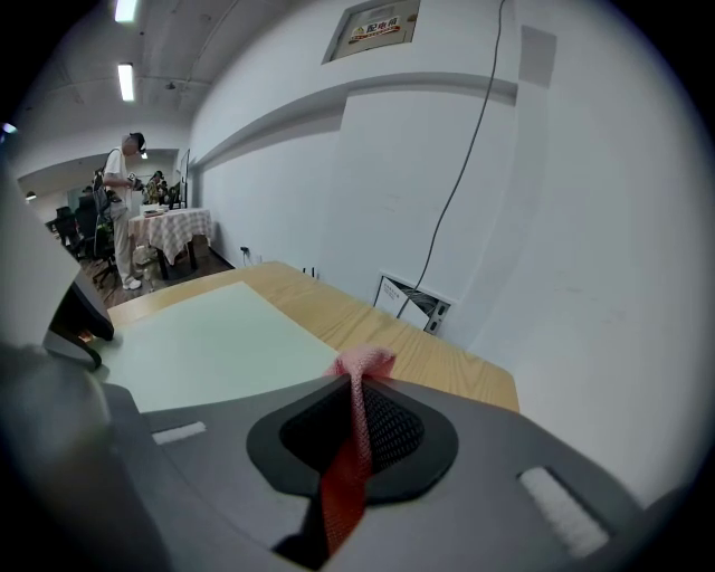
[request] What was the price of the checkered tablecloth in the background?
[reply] The photo cannot show that.
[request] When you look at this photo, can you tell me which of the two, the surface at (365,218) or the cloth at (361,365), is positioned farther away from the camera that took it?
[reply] The surface at (365,218) sits farther back.
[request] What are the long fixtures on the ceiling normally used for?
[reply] Lighting the room.
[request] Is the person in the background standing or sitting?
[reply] Standing.
